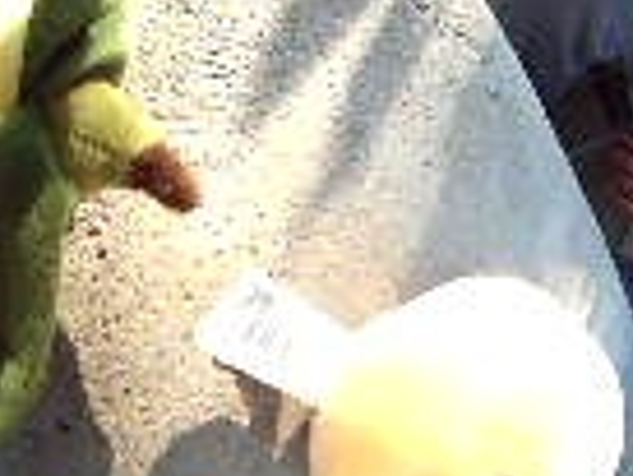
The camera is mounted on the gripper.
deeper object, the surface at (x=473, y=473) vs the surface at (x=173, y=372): The surface at (x=173, y=372)
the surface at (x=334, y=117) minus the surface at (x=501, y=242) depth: -0.043 meters
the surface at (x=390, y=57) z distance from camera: 0.130 meters
